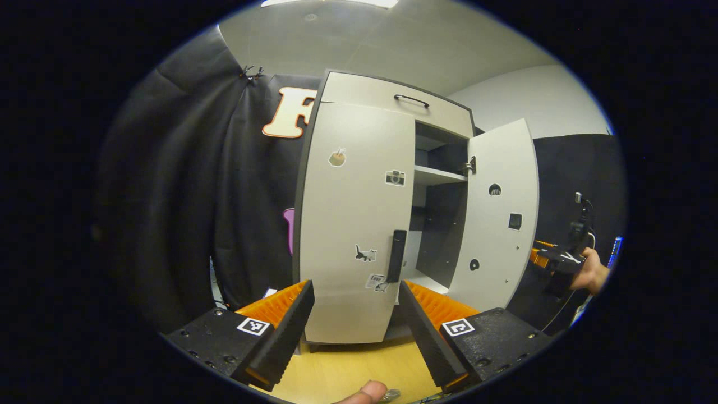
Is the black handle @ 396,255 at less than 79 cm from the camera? Yep
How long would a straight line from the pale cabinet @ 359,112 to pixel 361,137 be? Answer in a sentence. Pixel 361,137 lies at a distance from the pale cabinet @ 359,112 of about 8.3 cm.
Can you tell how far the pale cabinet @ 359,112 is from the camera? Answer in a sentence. The pale cabinet @ 359,112 is at a depth of 39.3 cm.
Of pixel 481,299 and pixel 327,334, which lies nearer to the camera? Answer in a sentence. Checking pixel 481,299 against pixel 327,334, the one with less depth is pixel 481,299.
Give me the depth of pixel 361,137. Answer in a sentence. As far as I can tell, pixel 361,137 is 39.3 cm from the camera.
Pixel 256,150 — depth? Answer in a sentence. Along the camera's viewing axis, pixel 256,150 is 64.8 cm out.
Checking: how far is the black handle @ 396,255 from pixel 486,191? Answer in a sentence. The straight-line distance between the black handle @ 396,255 and pixel 486,191 is 31.9 cm.
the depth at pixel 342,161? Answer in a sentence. The camera sees pixel 342,161 at a depth of 38.6 cm.
